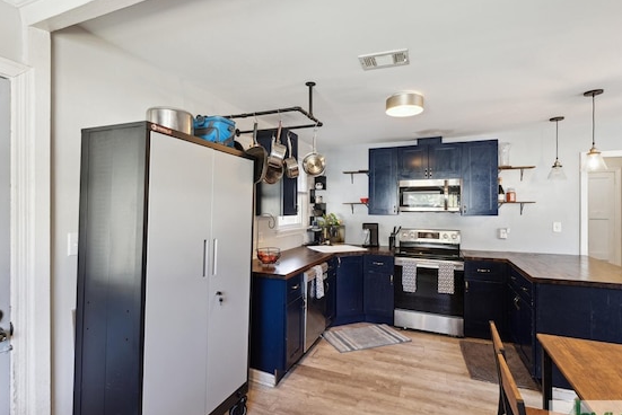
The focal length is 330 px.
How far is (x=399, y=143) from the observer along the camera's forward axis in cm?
459

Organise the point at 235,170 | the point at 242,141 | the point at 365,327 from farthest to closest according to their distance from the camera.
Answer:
the point at 365,327, the point at 242,141, the point at 235,170

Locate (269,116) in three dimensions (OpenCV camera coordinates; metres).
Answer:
(-0.44, -0.96, 3.45)

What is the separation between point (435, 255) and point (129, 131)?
134 inches

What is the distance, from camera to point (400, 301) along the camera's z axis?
3936mm

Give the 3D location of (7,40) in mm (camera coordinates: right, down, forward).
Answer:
(-1392, -768, 1463)

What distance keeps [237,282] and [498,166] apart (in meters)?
3.41

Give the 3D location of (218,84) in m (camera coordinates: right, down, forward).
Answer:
(-0.73, -0.98, 2.56)

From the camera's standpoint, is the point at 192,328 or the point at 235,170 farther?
the point at 235,170

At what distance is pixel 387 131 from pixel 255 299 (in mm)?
2548

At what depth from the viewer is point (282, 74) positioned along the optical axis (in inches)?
93.0

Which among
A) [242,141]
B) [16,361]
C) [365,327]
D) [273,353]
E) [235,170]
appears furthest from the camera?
[365,327]

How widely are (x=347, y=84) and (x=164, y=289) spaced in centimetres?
192

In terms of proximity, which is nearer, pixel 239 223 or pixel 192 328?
pixel 192 328

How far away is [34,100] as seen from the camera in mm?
1517

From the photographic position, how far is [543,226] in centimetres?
399

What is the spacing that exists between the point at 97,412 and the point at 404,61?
2.66 m

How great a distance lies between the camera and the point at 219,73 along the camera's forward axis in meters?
2.36

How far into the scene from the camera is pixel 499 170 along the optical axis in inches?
161

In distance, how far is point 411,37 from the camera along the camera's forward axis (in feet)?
6.11

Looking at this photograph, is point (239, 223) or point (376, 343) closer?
point (239, 223)

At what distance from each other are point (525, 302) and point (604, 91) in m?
1.83

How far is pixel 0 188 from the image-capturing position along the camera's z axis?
145 cm
